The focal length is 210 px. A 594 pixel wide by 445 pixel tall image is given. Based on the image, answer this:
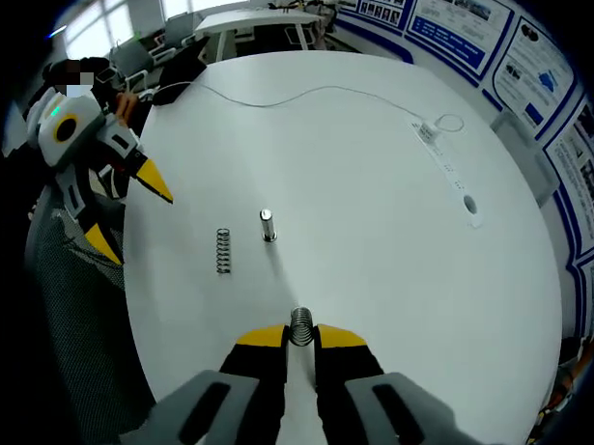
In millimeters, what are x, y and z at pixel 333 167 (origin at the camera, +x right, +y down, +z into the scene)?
(54, -82, 291)

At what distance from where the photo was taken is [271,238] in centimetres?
23.8

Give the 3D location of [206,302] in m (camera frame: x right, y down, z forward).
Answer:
(-0.104, 0.090, 0.204)

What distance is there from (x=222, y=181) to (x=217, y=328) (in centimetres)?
19.2

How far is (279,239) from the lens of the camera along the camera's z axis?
0.790 feet

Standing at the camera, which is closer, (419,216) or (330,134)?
(419,216)

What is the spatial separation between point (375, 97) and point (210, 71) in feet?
1.54

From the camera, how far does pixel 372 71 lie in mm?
483

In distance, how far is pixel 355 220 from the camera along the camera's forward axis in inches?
10.11

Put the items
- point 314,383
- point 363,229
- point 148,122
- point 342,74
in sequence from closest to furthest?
point 314,383
point 363,229
point 148,122
point 342,74

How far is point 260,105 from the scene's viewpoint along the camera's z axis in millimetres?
353

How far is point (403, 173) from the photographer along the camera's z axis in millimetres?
299

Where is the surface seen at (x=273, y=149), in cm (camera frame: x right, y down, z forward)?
(-3.6, -11.4, 30.1)

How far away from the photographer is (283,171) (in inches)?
11.16

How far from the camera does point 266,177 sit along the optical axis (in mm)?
278

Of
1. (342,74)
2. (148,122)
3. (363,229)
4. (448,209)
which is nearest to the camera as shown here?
(363,229)

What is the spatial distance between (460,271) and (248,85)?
22.13 inches

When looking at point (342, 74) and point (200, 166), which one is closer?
point (200, 166)

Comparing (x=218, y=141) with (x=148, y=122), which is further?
(x=148, y=122)

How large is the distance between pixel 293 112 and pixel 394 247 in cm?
29.4

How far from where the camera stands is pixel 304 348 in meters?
0.19

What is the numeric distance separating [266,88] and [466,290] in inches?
21.56

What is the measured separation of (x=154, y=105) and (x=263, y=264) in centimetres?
51.6
